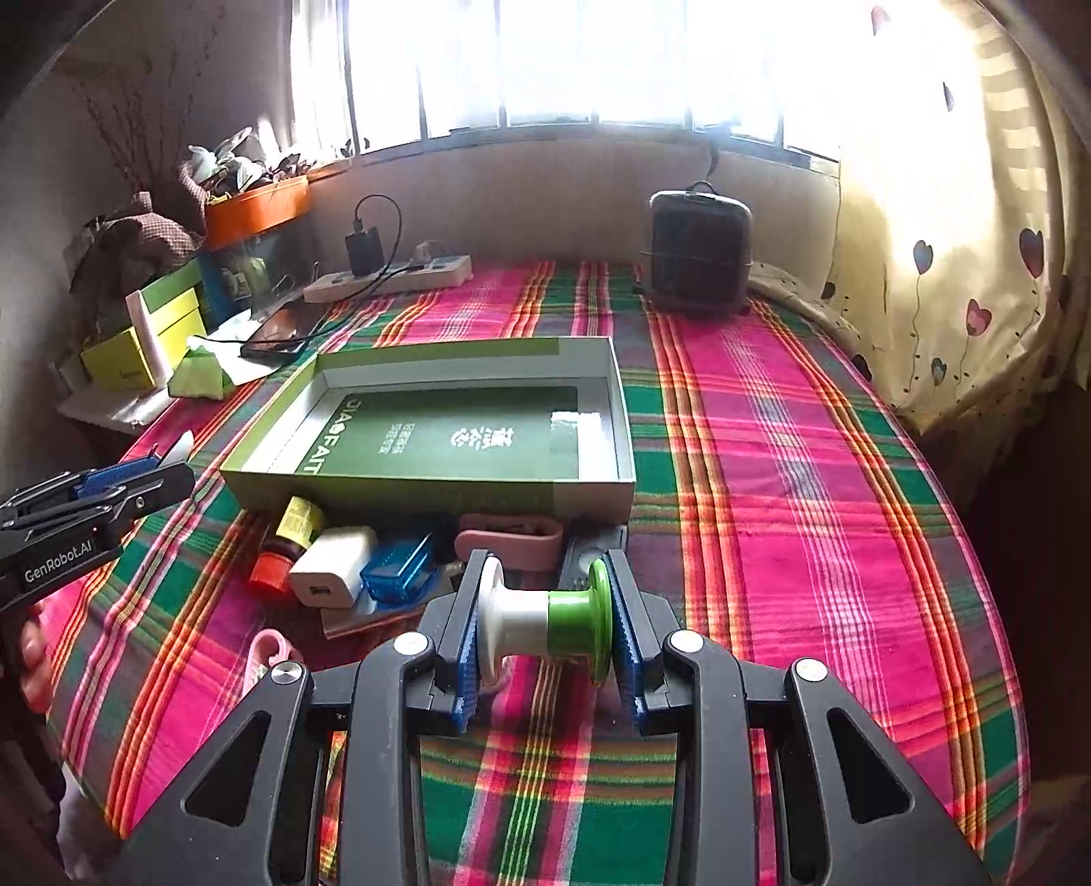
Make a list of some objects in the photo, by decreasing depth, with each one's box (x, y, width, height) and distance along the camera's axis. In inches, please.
black charger: [345, 194, 56, 83]; 19.6 in
white power strip: [303, 255, 170, 48]; 19.5 in
orange storage box: [205, 176, 105, 76]; 17.7 in
smartphone: [240, 298, 91, 67]; 14.7 in
black portable speaker: [649, 189, 103, 125]; 14.5 in
green cardboard box: [220, 337, 415, 187]; 10.6 in
pink wristband: [455, 514, 108, 73]; 7.0 in
blue plastic object: [371, 568, 71, 51]; 6.9 in
red bottle with yellow label: [250, 496, 75, 100]; 6.7 in
blue plastic object: [361, 533, 71, 72]; 6.1 in
white power adapter: [288, 527, 89, 82]; 6.1 in
pink wristband: [243, 629, 60, 65]; 5.6 in

